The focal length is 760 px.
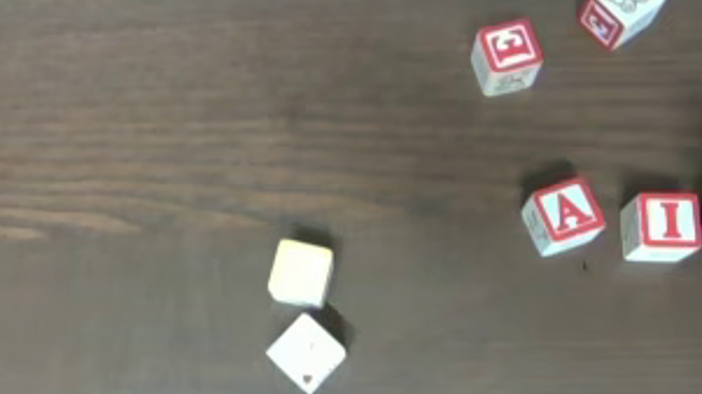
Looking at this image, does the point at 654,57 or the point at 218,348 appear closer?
the point at 218,348

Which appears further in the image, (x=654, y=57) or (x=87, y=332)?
(x=654, y=57)

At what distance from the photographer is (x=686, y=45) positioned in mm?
490

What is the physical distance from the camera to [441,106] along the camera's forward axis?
18.81 inches

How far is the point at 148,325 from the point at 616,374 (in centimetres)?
26.1

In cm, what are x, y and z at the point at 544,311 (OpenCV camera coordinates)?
(10.5, 6.4, 43.7)

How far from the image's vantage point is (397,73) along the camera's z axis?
0.485 meters

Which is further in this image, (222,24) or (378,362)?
(222,24)

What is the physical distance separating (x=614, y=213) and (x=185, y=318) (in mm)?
253

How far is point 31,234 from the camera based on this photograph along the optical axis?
45.1 cm

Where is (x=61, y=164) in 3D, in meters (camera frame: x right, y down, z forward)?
(-0.185, -0.021, 0.467)

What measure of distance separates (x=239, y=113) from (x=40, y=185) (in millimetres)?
135

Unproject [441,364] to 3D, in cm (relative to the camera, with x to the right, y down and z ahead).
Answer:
(4.9, 9.3, 42.7)

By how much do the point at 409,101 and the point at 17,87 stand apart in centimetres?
25.8

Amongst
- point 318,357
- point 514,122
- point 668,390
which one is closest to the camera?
point 318,357

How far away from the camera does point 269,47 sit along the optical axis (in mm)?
492

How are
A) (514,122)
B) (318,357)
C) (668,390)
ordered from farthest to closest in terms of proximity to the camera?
(514,122)
(668,390)
(318,357)

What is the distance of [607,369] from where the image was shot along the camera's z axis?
0.427m

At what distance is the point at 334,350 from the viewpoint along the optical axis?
0.399 m

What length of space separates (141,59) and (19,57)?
0.282ft

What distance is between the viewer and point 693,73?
48.3 centimetres

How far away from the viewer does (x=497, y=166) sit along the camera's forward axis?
46.4 cm

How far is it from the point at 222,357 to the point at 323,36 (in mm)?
214
